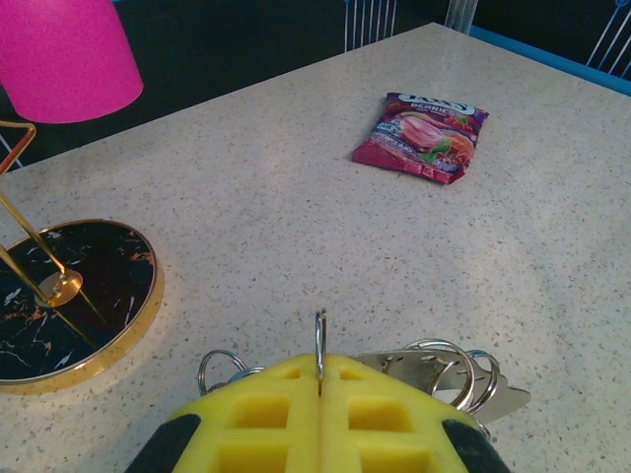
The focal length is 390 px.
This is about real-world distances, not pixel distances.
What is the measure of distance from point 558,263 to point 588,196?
11.3cm

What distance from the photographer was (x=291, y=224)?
0.382 m

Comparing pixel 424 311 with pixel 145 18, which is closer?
pixel 424 311

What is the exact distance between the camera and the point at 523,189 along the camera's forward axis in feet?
1.357

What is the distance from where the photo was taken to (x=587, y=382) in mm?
275

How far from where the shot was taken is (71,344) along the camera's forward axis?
275 mm

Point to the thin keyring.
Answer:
(319,340)

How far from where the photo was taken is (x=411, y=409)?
0.066 metres

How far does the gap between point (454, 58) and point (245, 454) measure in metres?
0.700

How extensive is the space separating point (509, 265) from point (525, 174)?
14.2 centimetres

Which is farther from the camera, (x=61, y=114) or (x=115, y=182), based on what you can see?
(x=115, y=182)

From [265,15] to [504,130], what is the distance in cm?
35.4

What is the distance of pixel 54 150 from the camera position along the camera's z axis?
456 mm

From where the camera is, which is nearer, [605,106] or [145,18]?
[145,18]

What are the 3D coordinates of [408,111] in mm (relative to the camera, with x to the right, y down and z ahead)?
(111, -148, 455)

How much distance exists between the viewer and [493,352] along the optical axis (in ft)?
0.957

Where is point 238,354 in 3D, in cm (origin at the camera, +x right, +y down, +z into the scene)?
(-5.9, 9.0, 29.2)

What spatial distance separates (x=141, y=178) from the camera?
1.407 ft
